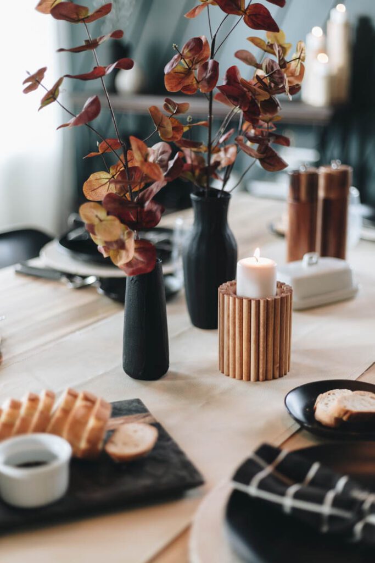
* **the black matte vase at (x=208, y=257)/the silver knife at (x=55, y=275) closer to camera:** the black matte vase
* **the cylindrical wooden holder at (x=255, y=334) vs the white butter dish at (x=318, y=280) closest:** the cylindrical wooden holder
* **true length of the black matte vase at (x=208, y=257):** 0.2 m
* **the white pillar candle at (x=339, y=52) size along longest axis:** 0.3 m
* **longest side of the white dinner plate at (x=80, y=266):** 0.2 m
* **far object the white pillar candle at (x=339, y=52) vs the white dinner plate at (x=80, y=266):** the white pillar candle
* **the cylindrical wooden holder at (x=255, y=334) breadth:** 0.1 m
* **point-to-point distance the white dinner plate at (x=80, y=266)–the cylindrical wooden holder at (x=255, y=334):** 0.5 m
